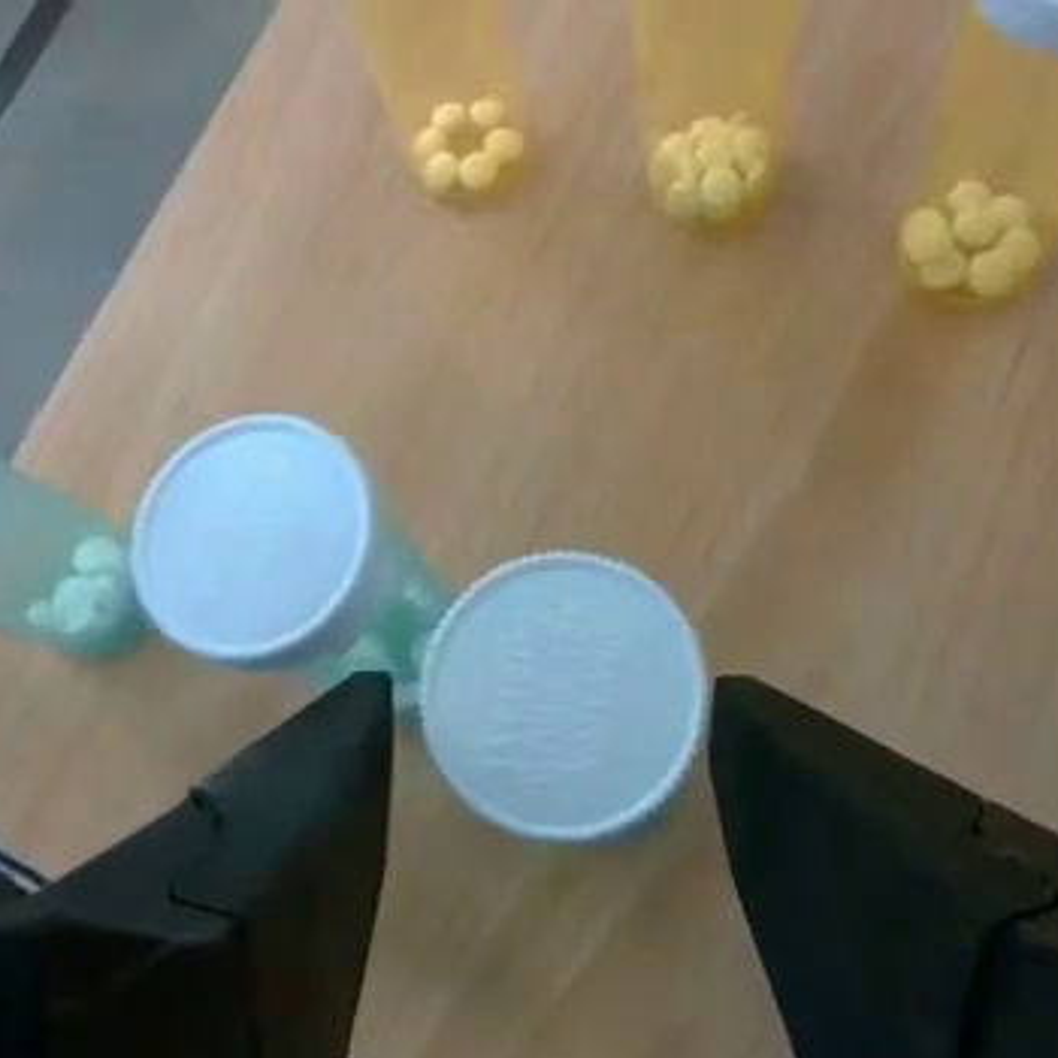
<question>If the image is split into two equal columns numbered 0 and 1 from the left, which holds the smooth white cap at pixel (x=264, y=557), column 0 or column 1?</question>
<answer>column 0</answer>
<question>After a pan to centre the smooth white cap at pixel (x=264, y=557) that stops halfway, on which side of centre does the smooth white cap at pixel (x=264, y=557) remain, right or left?</question>
<answer>left</answer>
